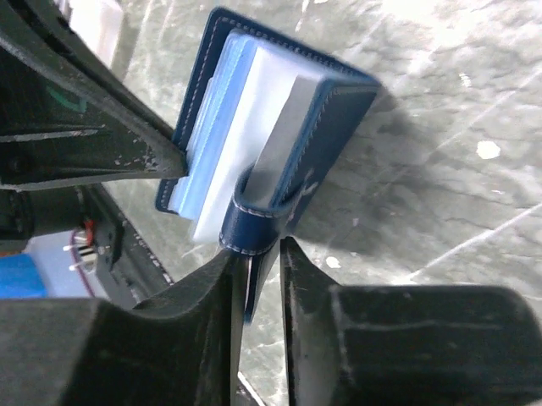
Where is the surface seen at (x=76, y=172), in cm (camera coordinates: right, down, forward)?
(-9.5, -1.4, 15.7)

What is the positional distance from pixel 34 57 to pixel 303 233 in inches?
5.92

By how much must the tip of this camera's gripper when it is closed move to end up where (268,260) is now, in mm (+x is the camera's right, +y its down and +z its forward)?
(-1, 9, -6)

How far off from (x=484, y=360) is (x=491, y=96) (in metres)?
0.13

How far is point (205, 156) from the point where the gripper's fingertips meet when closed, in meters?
0.05

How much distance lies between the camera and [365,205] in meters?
0.17

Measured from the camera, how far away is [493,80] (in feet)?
0.42

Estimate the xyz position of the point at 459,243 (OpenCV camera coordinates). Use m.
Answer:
(0.078, 0.018, 0.142)

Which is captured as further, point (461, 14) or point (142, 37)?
point (142, 37)

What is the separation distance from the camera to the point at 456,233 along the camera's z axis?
0.469 ft

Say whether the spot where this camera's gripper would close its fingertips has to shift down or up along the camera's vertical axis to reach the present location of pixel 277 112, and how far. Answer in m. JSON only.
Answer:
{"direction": "up", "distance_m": 0.052}

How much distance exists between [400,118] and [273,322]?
0.15 meters

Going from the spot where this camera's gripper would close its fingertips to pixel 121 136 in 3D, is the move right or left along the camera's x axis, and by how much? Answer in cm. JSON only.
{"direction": "left", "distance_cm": 6.7}

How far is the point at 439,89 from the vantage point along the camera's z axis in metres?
0.14

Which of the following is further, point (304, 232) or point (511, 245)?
point (304, 232)

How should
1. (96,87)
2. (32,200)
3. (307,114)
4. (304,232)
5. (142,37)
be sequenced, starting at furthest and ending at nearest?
(32,200)
(142,37)
(304,232)
(96,87)
(307,114)

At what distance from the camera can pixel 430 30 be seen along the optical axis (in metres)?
0.14

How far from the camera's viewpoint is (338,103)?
0.13m

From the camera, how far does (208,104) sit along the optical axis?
146 mm

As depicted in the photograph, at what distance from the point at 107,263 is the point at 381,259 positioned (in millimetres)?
344

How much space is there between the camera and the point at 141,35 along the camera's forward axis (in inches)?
11.64

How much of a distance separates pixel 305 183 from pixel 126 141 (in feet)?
0.28

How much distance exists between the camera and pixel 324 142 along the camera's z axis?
14.1 centimetres

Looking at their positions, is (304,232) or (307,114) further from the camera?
(304,232)

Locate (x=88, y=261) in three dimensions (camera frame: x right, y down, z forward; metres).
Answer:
(-0.258, 0.084, 0.452)

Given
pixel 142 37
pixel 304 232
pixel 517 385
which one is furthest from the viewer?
pixel 142 37

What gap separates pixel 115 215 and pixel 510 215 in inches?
14.55
